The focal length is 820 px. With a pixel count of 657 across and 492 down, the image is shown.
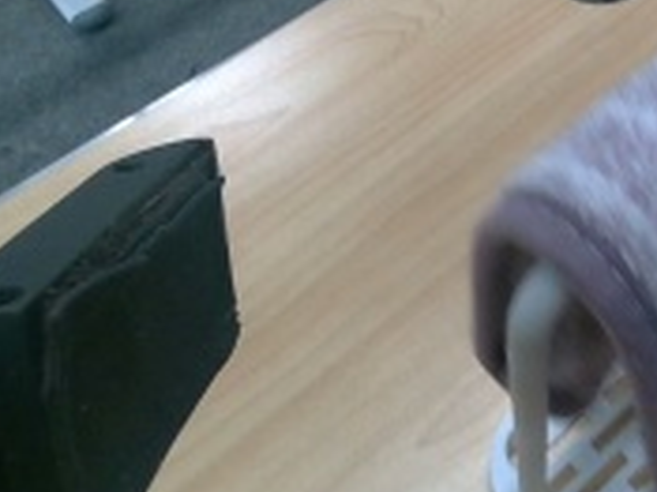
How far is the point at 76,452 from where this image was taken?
0.249 ft

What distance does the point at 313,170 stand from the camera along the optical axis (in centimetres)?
37.4

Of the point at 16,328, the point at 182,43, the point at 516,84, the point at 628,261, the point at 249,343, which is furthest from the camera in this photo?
the point at 182,43

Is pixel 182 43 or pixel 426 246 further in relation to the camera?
pixel 182 43

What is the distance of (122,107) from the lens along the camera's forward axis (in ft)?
4.293

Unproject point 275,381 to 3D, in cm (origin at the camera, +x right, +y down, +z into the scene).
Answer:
(-1.8, 5.1, 32.6)

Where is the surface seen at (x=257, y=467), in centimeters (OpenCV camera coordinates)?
(-2.3, 7.9, 31.0)

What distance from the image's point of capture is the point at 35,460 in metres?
0.075

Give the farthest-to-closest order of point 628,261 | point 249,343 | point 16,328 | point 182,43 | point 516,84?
point 182,43 > point 516,84 > point 249,343 > point 628,261 > point 16,328

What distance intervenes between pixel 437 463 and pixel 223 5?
121.1cm

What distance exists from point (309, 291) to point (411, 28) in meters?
0.151

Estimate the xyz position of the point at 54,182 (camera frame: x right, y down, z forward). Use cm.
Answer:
(-12.0, -3.0, 40.1)

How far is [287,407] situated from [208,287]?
0.229 metres

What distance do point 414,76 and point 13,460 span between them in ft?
1.106

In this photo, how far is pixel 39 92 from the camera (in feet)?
4.443

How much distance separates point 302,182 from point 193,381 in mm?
281

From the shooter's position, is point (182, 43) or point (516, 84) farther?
point (182, 43)

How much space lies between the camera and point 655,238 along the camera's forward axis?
0.121 metres

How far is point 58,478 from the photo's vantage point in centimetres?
7.5

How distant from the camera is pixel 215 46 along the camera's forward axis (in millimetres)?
1343

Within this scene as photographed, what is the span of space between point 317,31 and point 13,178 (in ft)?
3.134

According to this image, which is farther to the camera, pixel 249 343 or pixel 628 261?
pixel 249 343

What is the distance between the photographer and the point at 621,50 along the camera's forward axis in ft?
1.222
